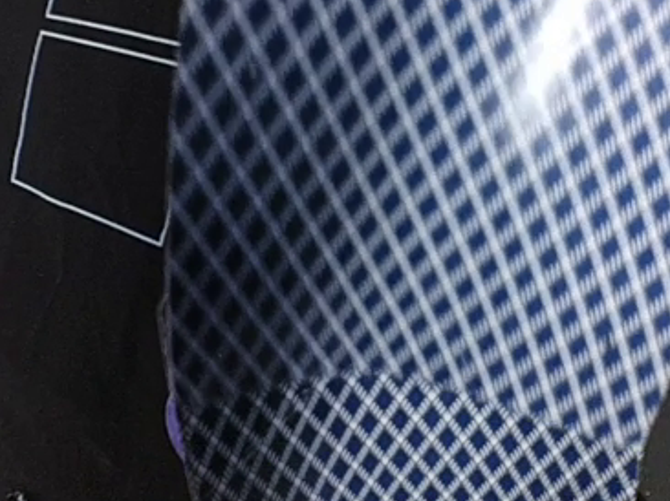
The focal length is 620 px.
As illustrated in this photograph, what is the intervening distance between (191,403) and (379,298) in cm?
2.4

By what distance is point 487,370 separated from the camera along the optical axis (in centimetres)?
6.5

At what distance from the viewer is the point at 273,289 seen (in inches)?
2.47

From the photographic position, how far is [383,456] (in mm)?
68

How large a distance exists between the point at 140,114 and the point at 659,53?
0.723 feet

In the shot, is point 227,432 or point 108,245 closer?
point 227,432

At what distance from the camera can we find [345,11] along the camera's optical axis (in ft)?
0.170

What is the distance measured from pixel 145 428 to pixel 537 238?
9.00 inches

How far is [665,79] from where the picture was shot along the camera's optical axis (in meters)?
0.053

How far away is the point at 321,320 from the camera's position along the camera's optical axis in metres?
0.064

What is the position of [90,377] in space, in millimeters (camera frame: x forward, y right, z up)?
(258, -108, -56)

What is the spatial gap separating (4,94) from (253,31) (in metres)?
0.268

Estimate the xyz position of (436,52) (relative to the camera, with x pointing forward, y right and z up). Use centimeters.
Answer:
(5.3, 0.9, 1.8)

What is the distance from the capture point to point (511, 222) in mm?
59

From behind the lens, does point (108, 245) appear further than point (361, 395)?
Yes

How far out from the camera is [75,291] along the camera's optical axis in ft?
0.843

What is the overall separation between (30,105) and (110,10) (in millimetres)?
60

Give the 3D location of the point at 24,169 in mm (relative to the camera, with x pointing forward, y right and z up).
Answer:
(264, -144, 34)

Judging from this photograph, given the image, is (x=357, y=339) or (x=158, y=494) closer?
(x=357, y=339)

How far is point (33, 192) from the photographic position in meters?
0.262

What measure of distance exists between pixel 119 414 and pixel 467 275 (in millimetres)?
230
